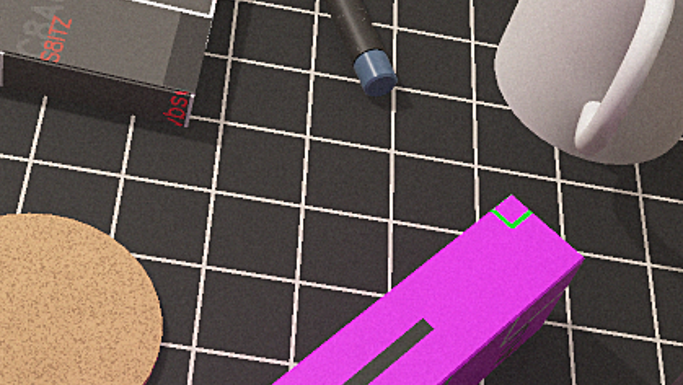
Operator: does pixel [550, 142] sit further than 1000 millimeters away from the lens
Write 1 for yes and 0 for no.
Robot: 0
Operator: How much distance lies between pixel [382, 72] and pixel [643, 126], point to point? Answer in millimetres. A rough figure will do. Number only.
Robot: 106
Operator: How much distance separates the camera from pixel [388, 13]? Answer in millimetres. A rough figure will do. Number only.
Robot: 597
